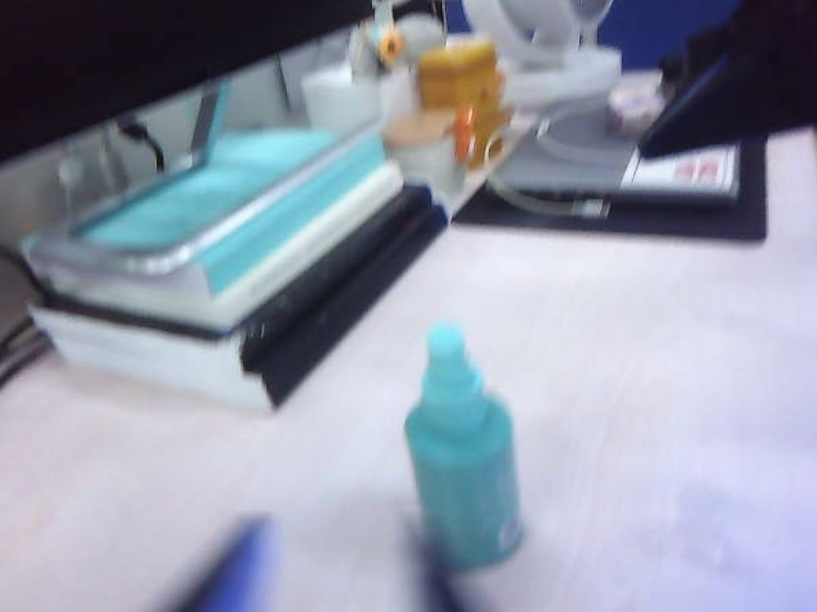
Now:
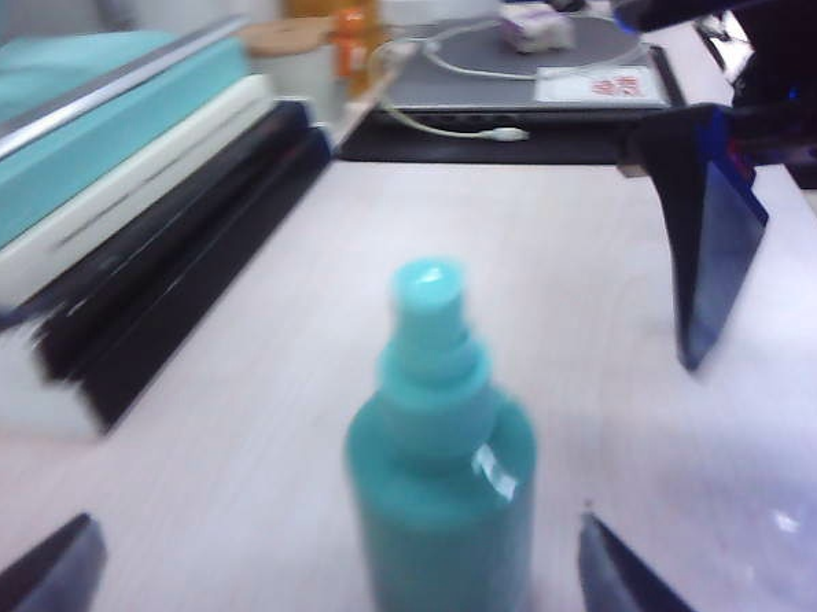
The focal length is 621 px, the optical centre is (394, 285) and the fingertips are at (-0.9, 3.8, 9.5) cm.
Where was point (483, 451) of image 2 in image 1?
[479, 430]
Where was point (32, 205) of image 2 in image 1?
[242, 265]
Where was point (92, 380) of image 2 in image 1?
[267, 376]
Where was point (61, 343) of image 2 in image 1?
[252, 352]
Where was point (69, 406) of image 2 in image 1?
[254, 391]
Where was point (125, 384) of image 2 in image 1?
[288, 380]
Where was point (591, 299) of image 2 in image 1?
[625, 347]
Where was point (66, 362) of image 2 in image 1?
[253, 364]
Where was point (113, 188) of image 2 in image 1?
[290, 253]
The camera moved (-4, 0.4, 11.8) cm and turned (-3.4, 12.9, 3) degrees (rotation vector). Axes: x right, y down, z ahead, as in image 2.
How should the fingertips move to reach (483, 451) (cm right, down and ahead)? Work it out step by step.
Match in image 1: (479, 430)
Lens distortion: small
Without the rotation = (479, 430) rotated by (3.4, -12.9, -3) degrees = (345, 390)
Disparity in x = 345 - 483 = -138 px
Pixels from centre = 345 - 394 = -49 px
Depth = (focal length · move right - pixels from centre · move ahead) / disparity = (621 · (-4) - (-49) · 11.8) / (-138) = (-2484 - (-578.2)) / (-138) = -1905.8 / (-138) = 13.8 cm
Right of the camera = (x - centre x) · depth / focal length = (483 - 394) · 13.8 / 621 = 2.0 cm
Down from the camera = (y - centre y) · depth / focal length = (451 - 285) · 13.8 / 621 = 3.7 cm
From the fingertips = (right, down, depth) - fingertips = (2.0, 3.7, 13.8) - (-0.9, 3.8, 9.5) = (2.9, -0.1, 4.3) cm
Between the fingers? no
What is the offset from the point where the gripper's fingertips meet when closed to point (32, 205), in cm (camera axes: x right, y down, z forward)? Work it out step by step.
Match in image 1: (242, 265)
Lens distortion: small
Without the rotation = (242, 265) rotated by (3.4, -12.9, -3) degrees = (79, 237)
Disparity in x = 79 - 32 = 47 px
Pixels from centre = 79 - 394 = -315 px
Depth = (focal length · move right - pixels from centre · move ahead) / disparity = (621 · (-4) - (-315) · 11.8) / 47 = (-2484 - (-3717)) / 47 = 1233 / 47 = 26.2 cm
Right of the camera = (x - centre x) · depth / focal length = (32 - 394) · 26.2 / 621 = -15.3 cm
Down from the camera = (y - centre y) · depth / focal length = (205 - 285) · 26.2 / 621 = -3.4 cm
From the fingertips = (right, down, depth) - fingertips = (-15.3, -3.4, 26.2) - (-0.9, 3.8, 9.5) = (-14.4, -7.2, 16.7) cm
Between the fingers? no
